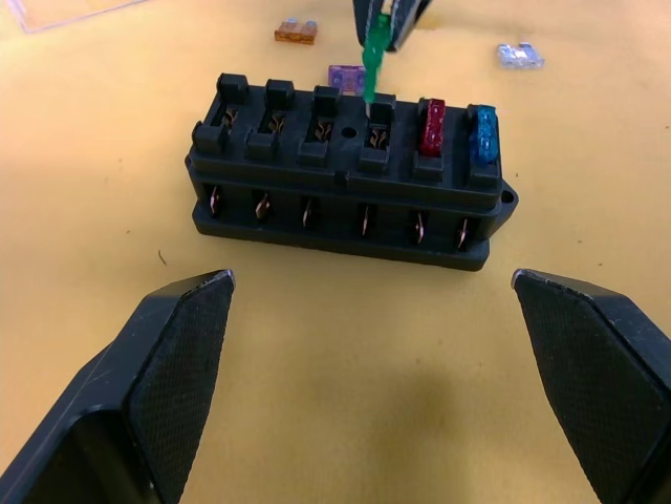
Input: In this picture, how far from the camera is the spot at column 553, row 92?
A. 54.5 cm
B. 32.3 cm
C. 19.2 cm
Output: C
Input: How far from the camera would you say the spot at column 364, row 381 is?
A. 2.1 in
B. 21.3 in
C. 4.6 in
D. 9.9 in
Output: C
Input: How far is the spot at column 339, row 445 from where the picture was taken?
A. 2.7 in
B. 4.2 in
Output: B
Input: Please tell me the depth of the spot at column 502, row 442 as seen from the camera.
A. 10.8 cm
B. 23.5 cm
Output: A
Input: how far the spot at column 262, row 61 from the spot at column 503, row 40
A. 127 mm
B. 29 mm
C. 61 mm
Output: A
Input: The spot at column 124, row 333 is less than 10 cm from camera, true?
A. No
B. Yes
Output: B
